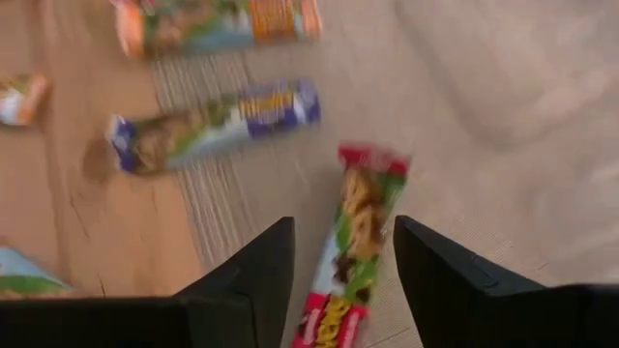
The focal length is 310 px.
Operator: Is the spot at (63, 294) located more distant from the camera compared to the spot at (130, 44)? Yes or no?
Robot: No.
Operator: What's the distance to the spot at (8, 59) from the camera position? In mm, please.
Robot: Approx. 234 mm.
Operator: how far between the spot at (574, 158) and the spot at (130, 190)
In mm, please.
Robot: Approx. 277 mm.
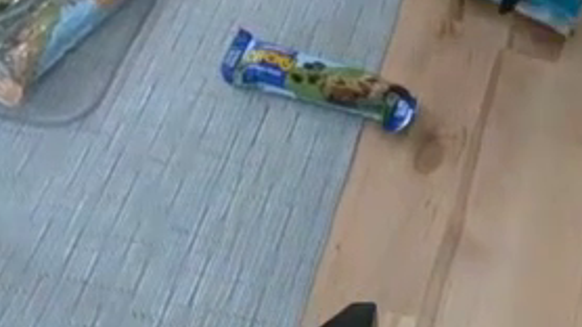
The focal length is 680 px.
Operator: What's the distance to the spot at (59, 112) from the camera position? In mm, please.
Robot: Approx. 480 mm.
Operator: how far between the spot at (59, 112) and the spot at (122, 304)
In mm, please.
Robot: Approx. 144 mm.
